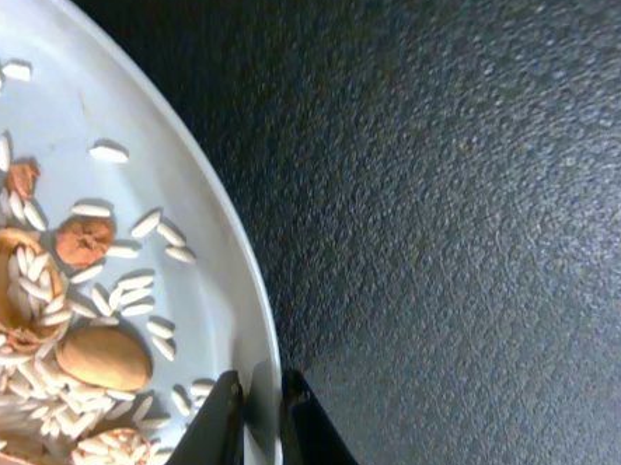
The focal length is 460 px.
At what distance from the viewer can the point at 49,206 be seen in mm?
81

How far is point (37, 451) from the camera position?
0.089 meters

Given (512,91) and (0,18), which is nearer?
(0,18)

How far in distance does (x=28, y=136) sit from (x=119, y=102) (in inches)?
0.70

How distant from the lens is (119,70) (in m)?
0.078

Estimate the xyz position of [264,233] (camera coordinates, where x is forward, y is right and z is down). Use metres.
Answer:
(0.096, -0.010, 0.000)

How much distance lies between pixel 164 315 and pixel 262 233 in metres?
0.026

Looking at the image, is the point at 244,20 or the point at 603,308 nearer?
the point at 244,20

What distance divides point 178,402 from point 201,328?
0.060 feet

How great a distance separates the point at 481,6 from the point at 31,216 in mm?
95

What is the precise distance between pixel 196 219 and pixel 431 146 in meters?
0.050

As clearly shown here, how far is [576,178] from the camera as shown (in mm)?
102

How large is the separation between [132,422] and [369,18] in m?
0.096

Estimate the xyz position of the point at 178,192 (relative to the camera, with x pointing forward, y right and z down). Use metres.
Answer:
(0.085, -0.025, -0.008)

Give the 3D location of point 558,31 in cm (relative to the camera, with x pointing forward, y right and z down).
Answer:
(9.4, 4.9, -4.0)

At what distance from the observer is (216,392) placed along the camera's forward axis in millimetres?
80

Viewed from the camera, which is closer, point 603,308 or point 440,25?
point 440,25

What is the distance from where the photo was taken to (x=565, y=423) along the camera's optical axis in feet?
0.389

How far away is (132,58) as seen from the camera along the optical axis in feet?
0.274

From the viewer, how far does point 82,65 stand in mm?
76

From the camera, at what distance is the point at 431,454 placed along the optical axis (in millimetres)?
116
